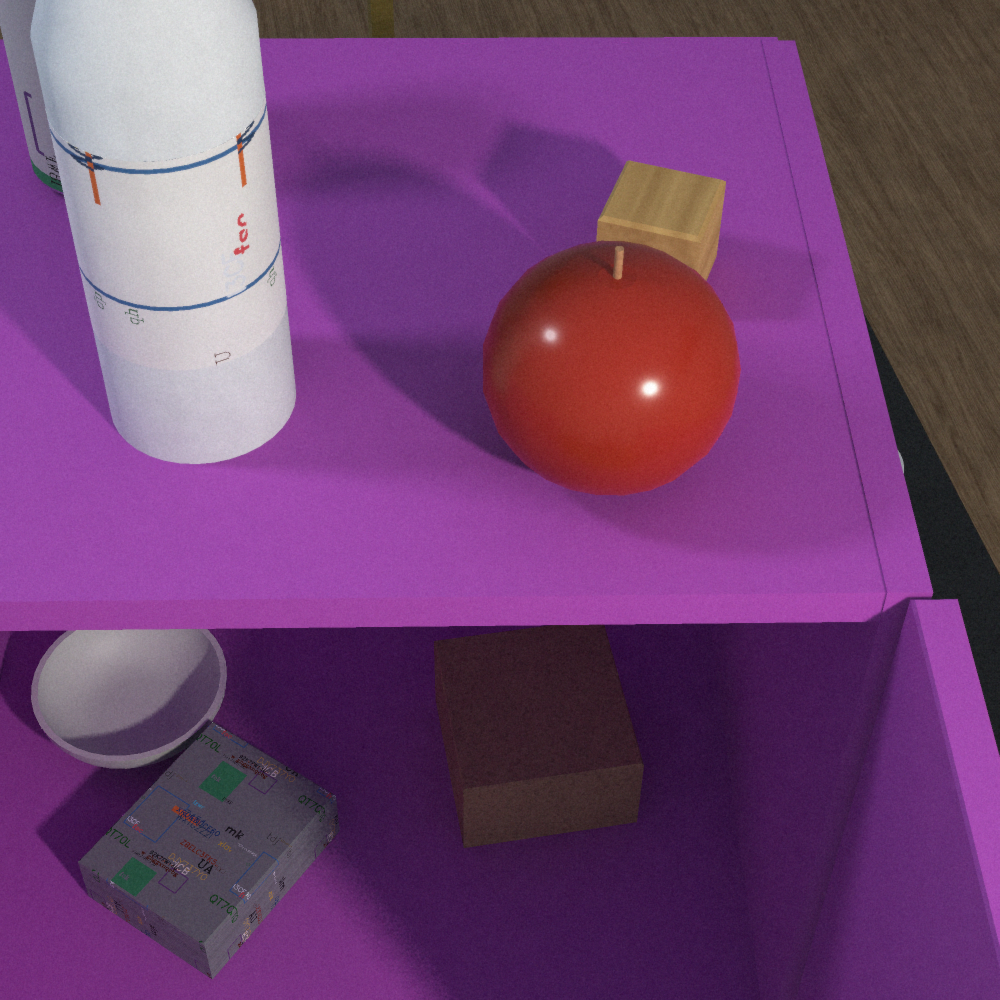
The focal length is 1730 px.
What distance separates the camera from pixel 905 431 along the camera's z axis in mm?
1403

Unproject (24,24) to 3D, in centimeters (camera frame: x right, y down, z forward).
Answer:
(-15.9, -15.9, 58.0)

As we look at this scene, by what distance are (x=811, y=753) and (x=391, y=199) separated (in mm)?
253

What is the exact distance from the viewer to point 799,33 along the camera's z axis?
329.6cm

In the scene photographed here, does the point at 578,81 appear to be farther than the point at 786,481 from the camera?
Yes

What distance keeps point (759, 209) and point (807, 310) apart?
5.7 cm

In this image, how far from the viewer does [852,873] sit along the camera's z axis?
1.936 ft

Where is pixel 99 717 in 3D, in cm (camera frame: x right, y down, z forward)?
(-19.1, 10.4, 82.7)

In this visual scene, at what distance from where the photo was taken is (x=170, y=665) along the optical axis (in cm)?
84.6

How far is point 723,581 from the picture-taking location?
0.51 m

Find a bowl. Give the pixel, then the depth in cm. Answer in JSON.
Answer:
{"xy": [128, 693], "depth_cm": 83.6}

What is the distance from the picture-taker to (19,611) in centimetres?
50.8

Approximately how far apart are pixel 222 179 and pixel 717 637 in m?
0.45

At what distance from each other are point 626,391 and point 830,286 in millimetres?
150

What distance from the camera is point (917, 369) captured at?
2.66m

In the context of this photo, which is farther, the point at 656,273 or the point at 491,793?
the point at 491,793

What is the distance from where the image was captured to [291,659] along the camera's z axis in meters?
0.86
